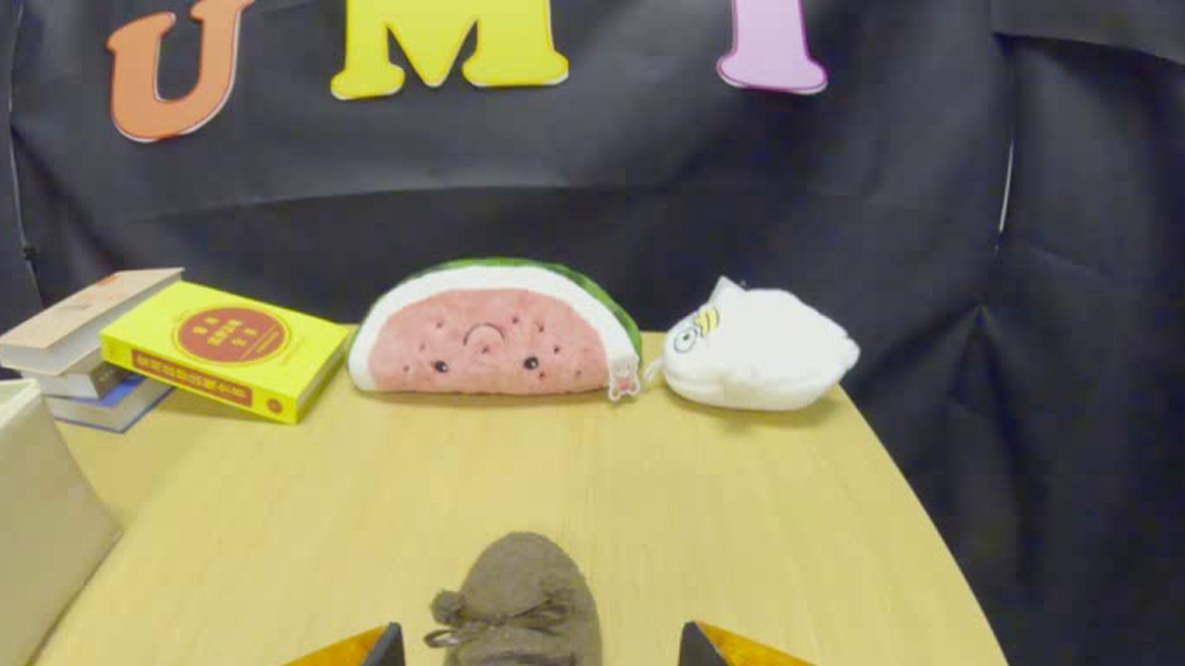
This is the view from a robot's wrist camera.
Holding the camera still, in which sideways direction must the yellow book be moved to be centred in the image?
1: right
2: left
1
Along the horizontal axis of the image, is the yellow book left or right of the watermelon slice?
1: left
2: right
1
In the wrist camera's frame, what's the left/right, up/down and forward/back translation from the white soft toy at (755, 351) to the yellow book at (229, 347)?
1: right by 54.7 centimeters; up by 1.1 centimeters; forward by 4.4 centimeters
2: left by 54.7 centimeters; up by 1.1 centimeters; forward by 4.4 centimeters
2
